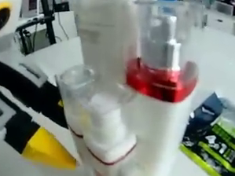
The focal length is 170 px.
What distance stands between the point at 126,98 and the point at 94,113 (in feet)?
0.059

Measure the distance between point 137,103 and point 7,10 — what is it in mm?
116

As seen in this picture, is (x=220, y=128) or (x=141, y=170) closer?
(x=141, y=170)

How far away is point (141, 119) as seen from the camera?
3.67 inches

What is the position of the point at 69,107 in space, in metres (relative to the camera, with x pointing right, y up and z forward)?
(-0.031, -0.012, 0.103)

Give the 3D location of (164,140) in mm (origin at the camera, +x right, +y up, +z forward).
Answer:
(29, -31, 94)

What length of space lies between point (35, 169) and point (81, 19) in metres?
0.178

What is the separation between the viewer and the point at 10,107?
0.108m

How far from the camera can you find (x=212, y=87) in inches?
11.83

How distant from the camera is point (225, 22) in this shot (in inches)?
67.82

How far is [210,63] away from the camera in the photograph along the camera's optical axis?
0.400 m

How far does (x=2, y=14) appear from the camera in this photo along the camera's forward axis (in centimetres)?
9.3

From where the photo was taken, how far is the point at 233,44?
0.599 m

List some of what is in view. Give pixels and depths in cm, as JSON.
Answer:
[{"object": "green sachet", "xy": [219, 130], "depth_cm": 20.0}, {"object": "small bottle", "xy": [107, 136], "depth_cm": 8.6}, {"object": "red-collared bottle", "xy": [163, 88], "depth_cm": 7.8}]

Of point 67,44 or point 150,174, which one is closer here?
point 150,174

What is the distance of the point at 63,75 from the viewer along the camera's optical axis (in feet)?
0.338

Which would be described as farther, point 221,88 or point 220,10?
point 220,10

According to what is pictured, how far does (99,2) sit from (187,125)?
0.643 feet
